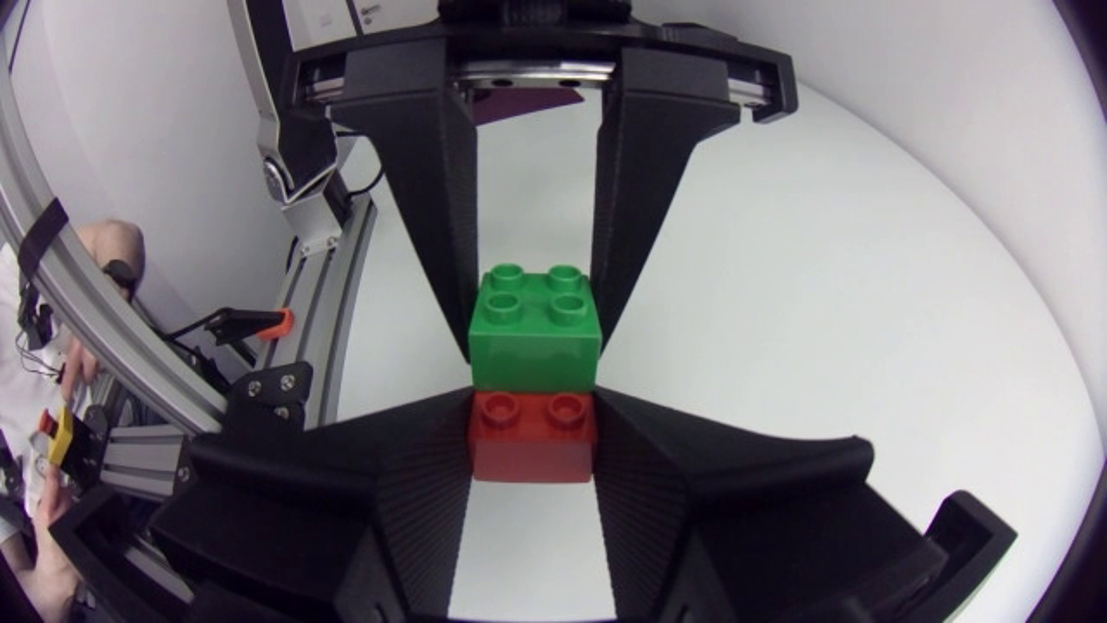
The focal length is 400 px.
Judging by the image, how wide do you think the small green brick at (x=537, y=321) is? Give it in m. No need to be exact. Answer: Approximately 0.03m.
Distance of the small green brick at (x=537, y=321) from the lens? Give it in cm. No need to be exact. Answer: Approximately 10cm.
